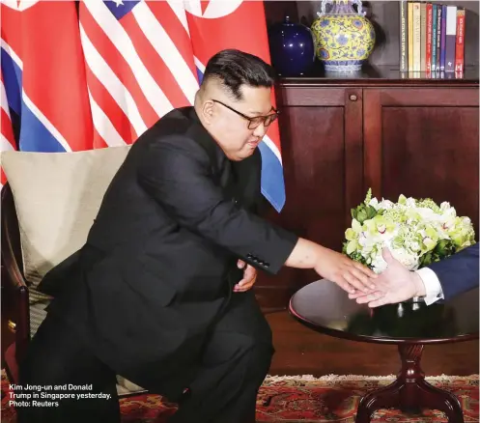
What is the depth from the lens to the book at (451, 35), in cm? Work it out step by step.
Opposite edges: (451, 5), (449, 72)
Real span across the line of sight ≈ 33.3 cm
Span in pixels = √((451 − 449)² + (72 − 5)²) = 67 px
Focal length ≈ 880 px
Distance from the camera = focal length × real span ÷ span in pixels = 880 × 33.3 ÷ 67 = 437.4 cm
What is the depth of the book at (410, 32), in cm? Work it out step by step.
Opposite edges: (410, 2), (410, 72)
Real span across the line of sight ≈ 34.7 cm
Span in pixels = 72 − 2 = 70 px
Distance from the camera = focal length × real span ÷ span in pixels = 880 × 34.7 ÷ 70 = 436.2 cm
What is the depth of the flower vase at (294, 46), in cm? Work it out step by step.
Opposite edges: (288, 15), (288, 76)
Real span across the line of sight ≈ 29.4 cm
Span in pixels = 76 − 15 = 61 px
Distance from the camera = focal length × real span ÷ span in pixels = 880 × 29.4 ÷ 61 = 424.1 cm
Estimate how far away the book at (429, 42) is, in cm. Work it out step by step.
Opposite edges: (429, 2), (428, 73)
Real span across the line of sight ≈ 34.9 cm
Span in pixels = √((429 − 428)² + (73 − 2)²) = 71 px
Distance from the camera = focal length × real span ÷ span in pixels = 880 × 34.9 ÷ 71 = 432.6 cm
